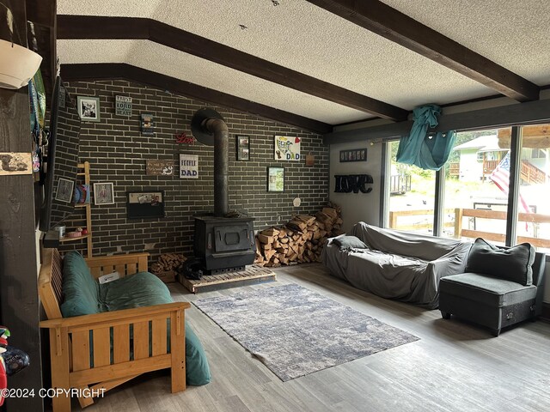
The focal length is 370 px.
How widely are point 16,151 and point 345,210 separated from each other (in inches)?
207

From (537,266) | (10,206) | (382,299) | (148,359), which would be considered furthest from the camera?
(382,299)

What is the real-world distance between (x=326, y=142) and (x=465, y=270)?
3262 millimetres

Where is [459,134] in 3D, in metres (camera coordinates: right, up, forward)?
(2.34, 0.91, 4.64)

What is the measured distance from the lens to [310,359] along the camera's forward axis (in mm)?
2875

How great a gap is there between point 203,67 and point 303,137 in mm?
2467

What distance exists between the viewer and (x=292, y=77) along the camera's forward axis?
412 centimetres

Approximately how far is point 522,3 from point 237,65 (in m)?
2.46

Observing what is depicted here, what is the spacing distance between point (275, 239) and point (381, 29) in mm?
3691

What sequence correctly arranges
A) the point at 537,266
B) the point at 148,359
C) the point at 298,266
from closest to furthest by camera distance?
the point at 148,359, the point at 537,266, the point at 298,266

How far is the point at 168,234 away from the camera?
5.27 meters

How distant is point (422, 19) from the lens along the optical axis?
2.71 metres

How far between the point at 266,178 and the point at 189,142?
4.61 feet

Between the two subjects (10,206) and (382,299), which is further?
(382,299)

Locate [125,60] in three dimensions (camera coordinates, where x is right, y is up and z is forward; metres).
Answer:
(-1.86, 1.82, 4.57)

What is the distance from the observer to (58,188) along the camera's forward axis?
219cm

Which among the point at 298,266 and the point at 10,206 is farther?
the point at 298,266

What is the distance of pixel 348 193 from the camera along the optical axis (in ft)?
20.7

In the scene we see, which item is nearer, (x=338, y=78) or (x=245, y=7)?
(x=245, y=7)

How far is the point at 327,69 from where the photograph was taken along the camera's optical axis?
3.95 metres

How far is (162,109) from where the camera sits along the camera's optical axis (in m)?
5.12

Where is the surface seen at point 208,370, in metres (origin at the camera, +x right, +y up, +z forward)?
(-0.47, -1.17, 2.60)

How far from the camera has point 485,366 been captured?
2.78 meters
